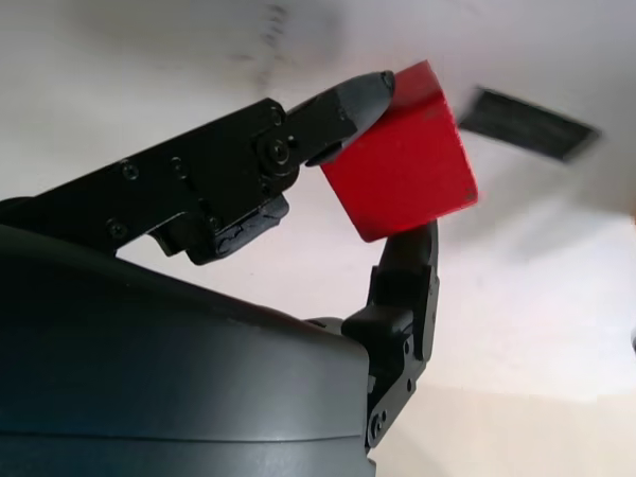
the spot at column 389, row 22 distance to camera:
0.170 metres
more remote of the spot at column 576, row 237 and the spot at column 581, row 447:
the spot at column 581, row 447
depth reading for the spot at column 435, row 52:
0.181 metres
